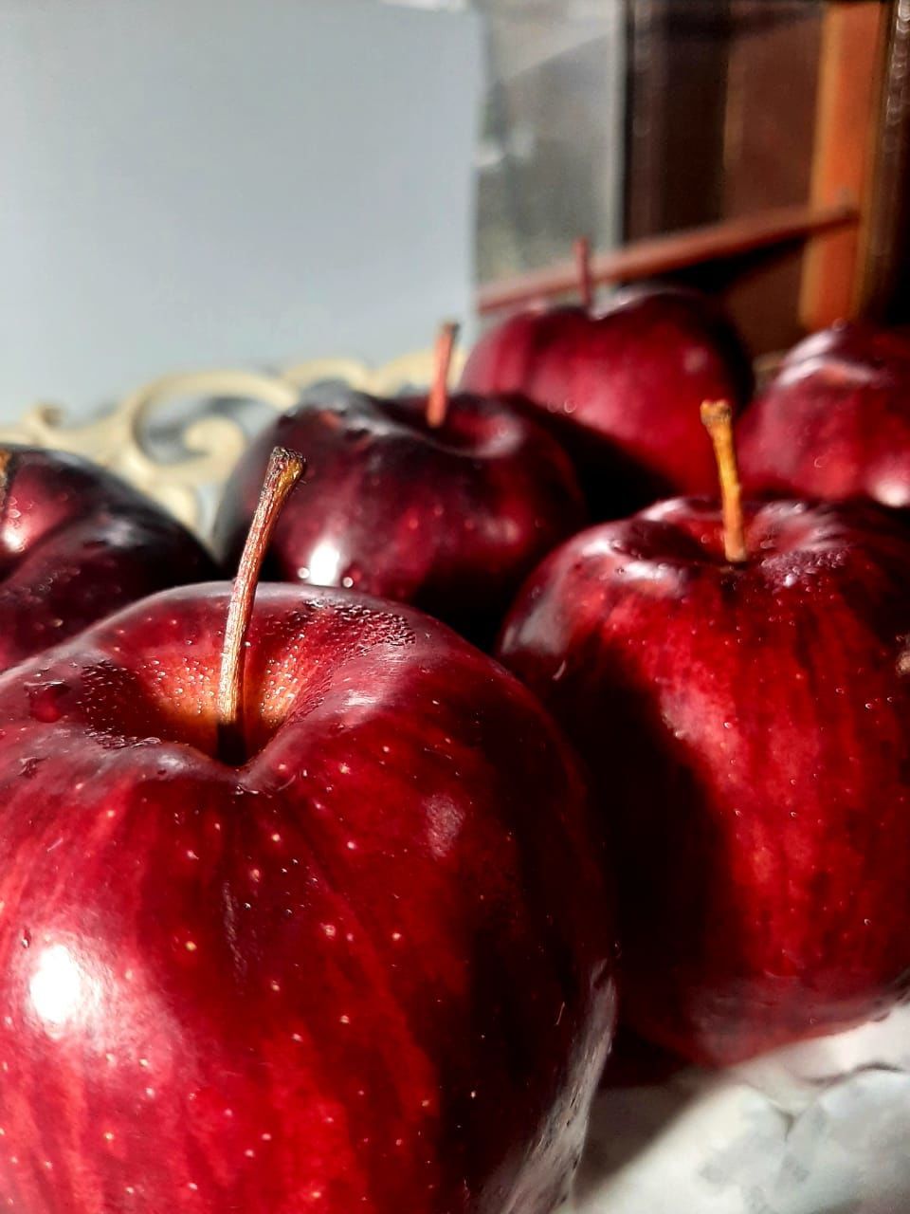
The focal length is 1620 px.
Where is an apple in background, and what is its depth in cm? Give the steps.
Pixel: (415, 502)
Edges: (226, 490), (583, 508)
Apparent span = √((583 − 226)² + (508 − 490)²) = 357 px
True span ≈ 7.3 cm
Distance from the camera = focal length × true span ÷ apparent span = 1620 × 7.3 ÷ 357 = 33.1 cm
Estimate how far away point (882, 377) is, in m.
0.35
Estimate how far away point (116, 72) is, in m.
0.47
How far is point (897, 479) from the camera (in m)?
0.33
